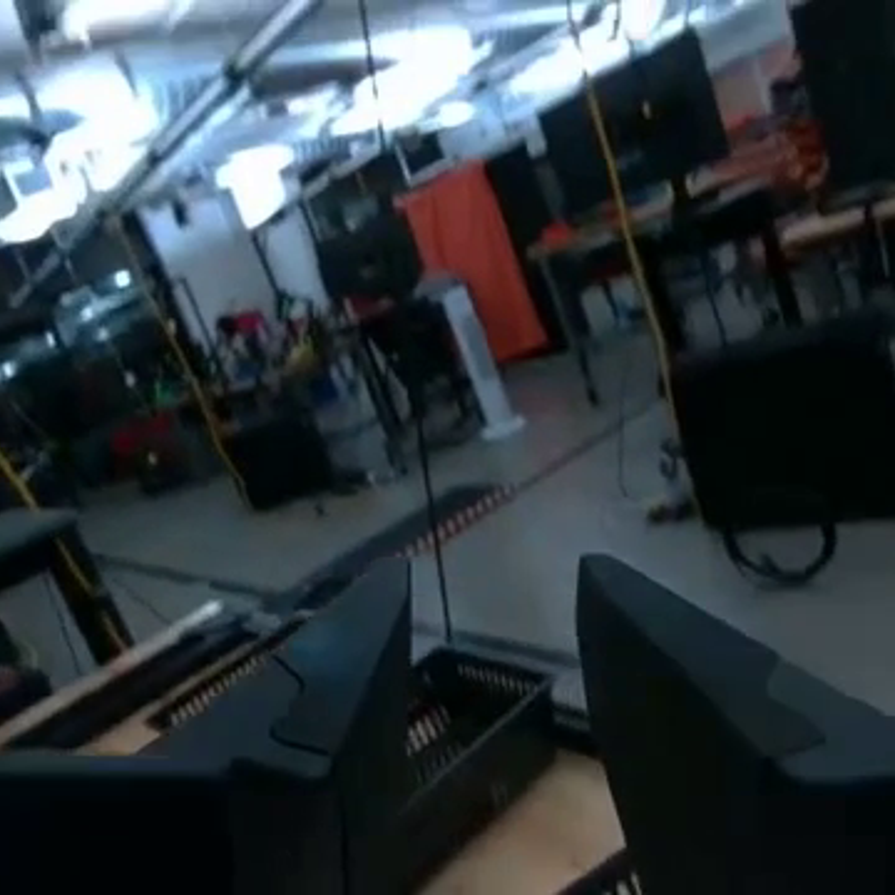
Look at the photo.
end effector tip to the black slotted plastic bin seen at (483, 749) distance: 0.34 meters
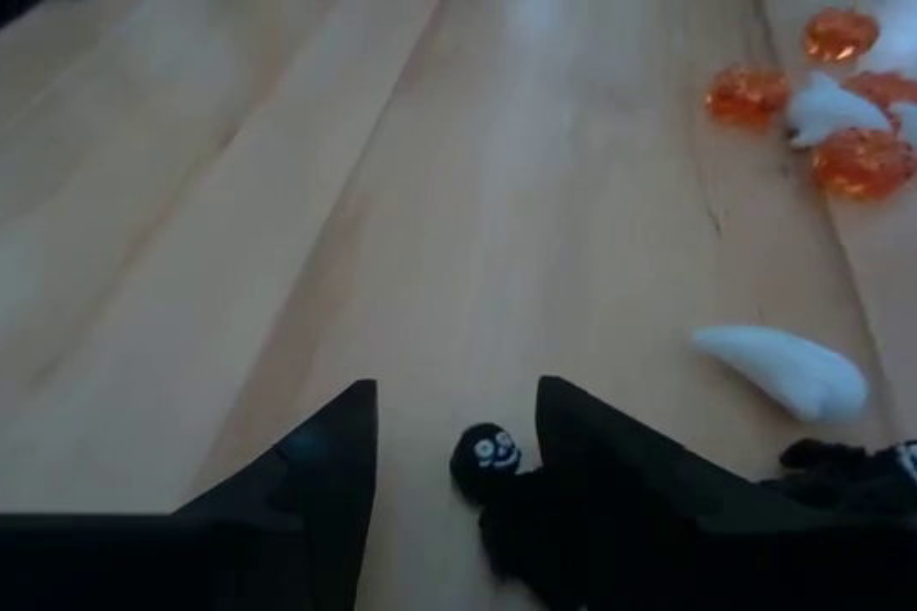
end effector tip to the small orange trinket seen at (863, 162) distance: 0.14 meters
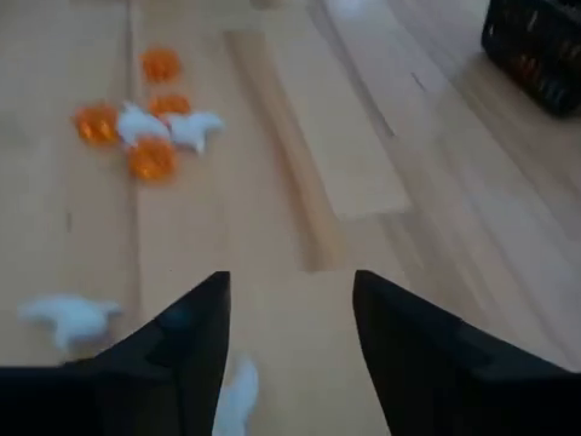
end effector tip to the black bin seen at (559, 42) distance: 0.23 meters
